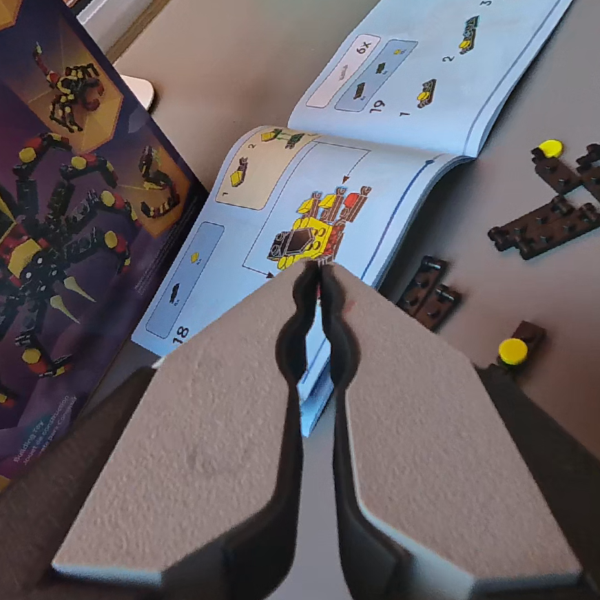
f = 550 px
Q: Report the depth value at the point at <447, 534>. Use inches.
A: About 2.6 inches.
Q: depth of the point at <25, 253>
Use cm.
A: About 20.2 centimeters.
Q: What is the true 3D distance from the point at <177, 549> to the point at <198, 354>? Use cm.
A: About 3.9 centimeters.
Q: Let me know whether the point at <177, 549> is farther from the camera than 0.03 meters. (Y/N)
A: Y.
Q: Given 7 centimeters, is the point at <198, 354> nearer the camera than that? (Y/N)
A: N.
